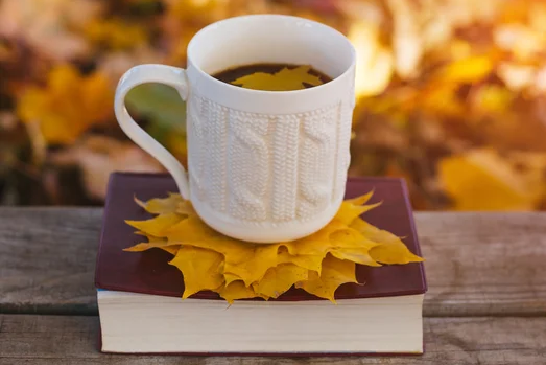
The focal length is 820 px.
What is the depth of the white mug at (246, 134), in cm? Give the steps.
Endpoints: (116, 119), (352, 119)
True span ≈ 17.4 cm
Span in the image = 352 − 116 = 236 px
Distance = focal length × true span ÷ span in the image = 820 × 17.4 ÷ 236 = 60.5 cm
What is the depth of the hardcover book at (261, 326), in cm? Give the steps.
Endpoints: (94, 272), (425, 272)
True span ≈ 24.8 cm
Span in the image = 425 − 94 = 331 px
Distance = focal length × true span ÷ span in the image = 820 × 24.8 ÷ 331 = 61.4 cm
